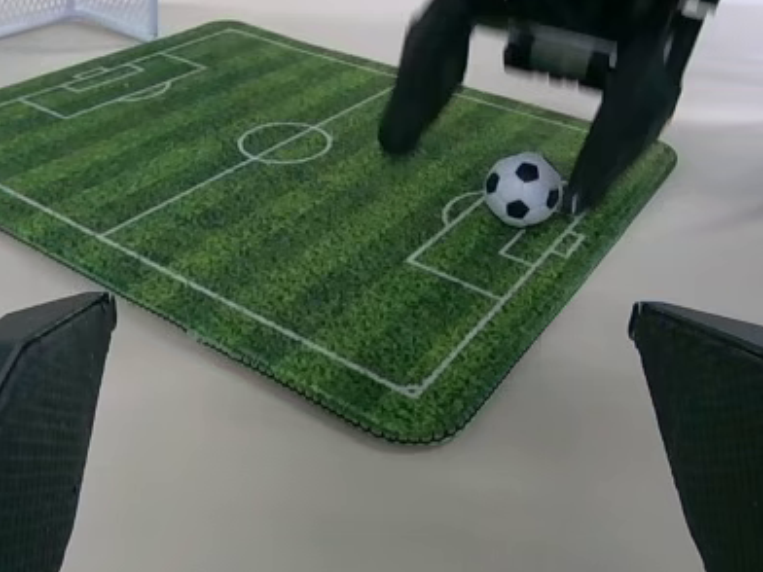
The distance from the camera to the soccer ball seen at column 522, row 187 comes out to 239 millimeters.
The estimated width of the soccer ball seen at column 522, row 187 is 24 millimeters.
